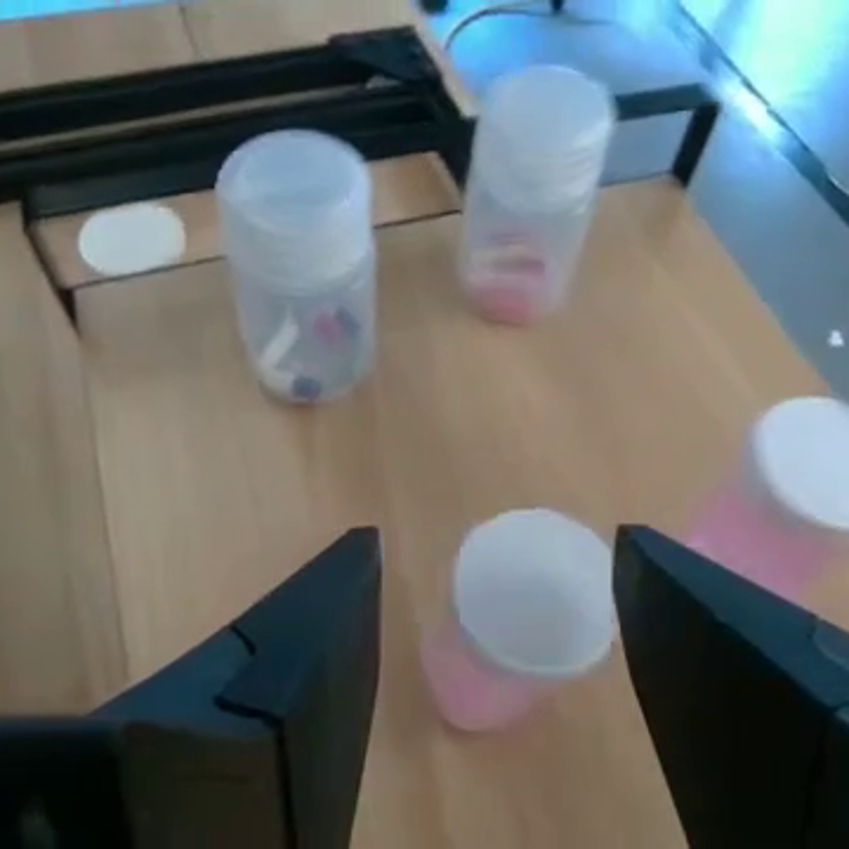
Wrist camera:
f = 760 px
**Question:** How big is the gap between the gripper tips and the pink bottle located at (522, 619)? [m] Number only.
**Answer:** 0.010

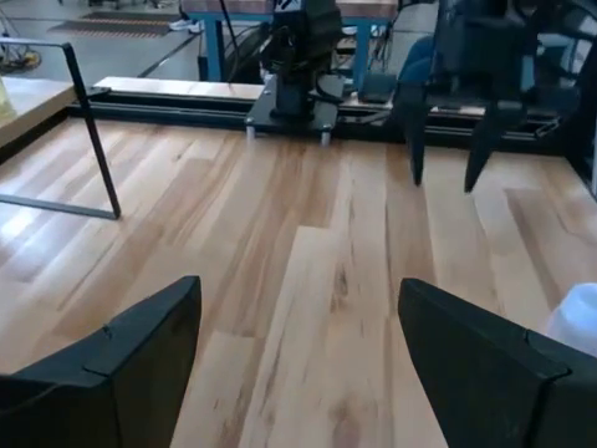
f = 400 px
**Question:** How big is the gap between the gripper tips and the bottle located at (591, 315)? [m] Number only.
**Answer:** 0.246

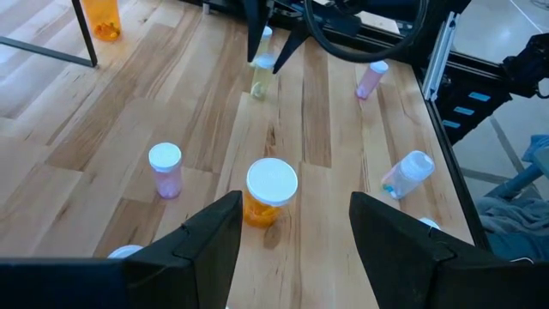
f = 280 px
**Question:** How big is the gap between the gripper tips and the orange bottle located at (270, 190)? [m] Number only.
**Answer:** 0.127

